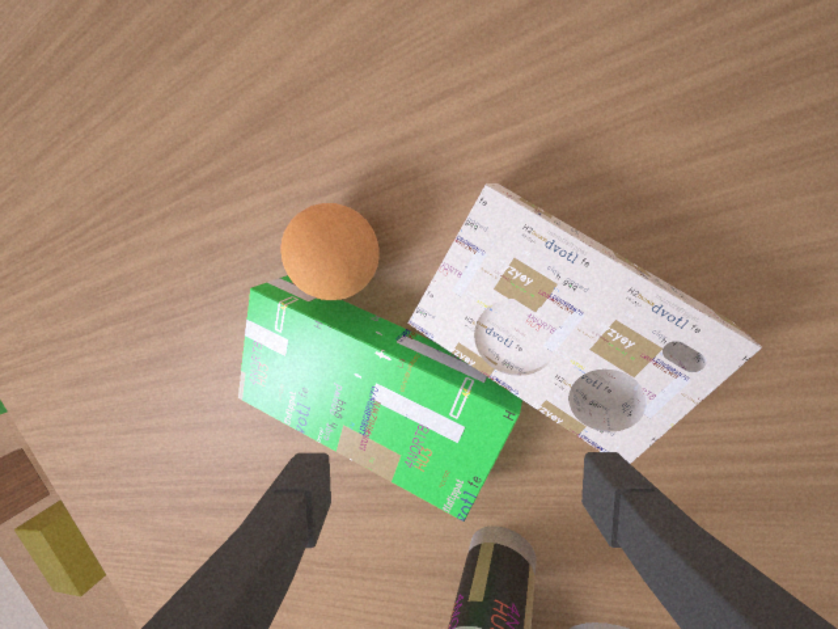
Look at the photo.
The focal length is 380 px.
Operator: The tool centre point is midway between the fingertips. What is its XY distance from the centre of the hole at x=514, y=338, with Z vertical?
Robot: ~0.009 metres
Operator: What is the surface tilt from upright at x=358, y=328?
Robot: ~0 deg
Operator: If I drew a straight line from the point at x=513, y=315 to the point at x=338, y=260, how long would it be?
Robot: ~0.097 metres
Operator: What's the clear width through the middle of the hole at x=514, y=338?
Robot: ~0.043 metres
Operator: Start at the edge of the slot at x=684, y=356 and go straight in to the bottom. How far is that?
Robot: ~0.012 metres
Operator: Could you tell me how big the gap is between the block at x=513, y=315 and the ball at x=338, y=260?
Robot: ~0.034 metres
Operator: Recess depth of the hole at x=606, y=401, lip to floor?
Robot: ~0.023 metres
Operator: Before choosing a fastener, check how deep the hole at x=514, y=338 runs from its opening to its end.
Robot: ~0.004 metres
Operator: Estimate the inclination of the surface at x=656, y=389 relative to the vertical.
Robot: ~90 deg
